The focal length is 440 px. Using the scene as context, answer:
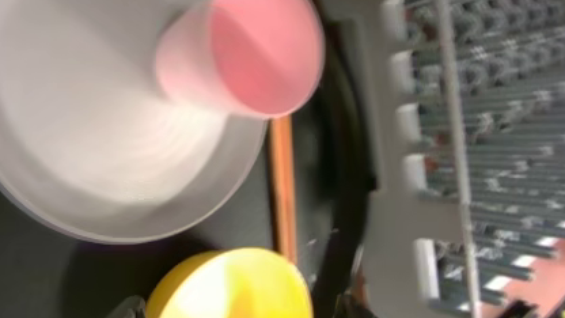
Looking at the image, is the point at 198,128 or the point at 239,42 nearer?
the point at 239,42

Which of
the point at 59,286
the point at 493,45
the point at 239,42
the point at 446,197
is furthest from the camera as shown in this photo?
the point at 493,45

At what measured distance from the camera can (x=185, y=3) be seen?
29.0cm

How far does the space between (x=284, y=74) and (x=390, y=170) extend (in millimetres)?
166

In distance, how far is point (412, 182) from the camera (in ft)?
1.192

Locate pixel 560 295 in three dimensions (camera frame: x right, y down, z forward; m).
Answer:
(0.422, 0.209, 0.705)

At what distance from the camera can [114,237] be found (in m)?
0.253

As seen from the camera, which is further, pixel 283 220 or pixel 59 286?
pixel 283 220

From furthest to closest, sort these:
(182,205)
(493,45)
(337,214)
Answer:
(493,45)
(337,214)
(182,205)

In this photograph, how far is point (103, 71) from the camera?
10.29 inches

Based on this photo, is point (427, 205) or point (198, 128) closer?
point (198, 128)

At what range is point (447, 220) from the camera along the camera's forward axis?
1.141 feet

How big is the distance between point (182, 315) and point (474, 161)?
369mm

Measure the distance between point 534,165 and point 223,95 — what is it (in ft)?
1.533

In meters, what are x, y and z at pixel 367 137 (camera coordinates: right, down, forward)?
(0.070, -0.018, 0.379)

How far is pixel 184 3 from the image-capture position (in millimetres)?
290

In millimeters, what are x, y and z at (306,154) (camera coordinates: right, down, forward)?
(19, -4, 367)

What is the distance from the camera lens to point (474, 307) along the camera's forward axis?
1.143 feet

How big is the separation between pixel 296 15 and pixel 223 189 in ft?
0.406

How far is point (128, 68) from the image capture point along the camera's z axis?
271mm

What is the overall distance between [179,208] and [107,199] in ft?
0.157

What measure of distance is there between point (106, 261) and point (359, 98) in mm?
234

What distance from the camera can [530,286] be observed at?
0.640 meters
